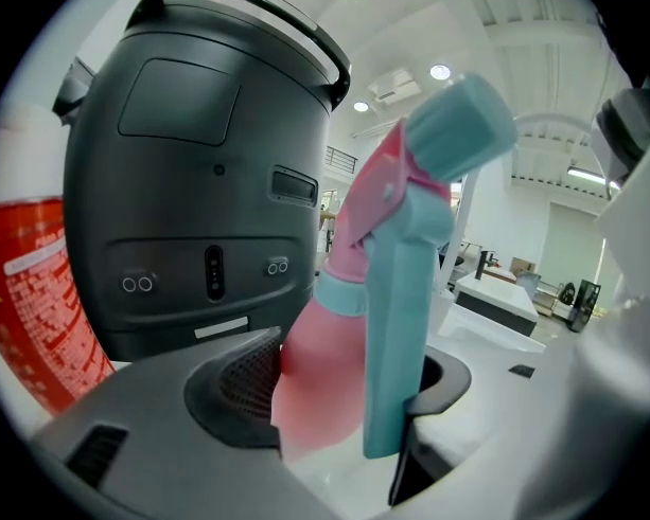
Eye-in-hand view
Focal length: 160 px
- How far from the camera would you say the teal trigger at (399, 302) is?
- ~5.2 centimetres
- depth from camera for the spot at (209, 315)
- ~23.6 centimetres
- Let me know the depth of the spot at (256, 153).
- ~21.9 centimetres
- How far away from the viewer does the spot at (278, 316) sit?
- ~35.1 centimetres
- From the camera's viewpoint, is the spot at (393, 114) closer in than the spot at (284, 131)?
- No
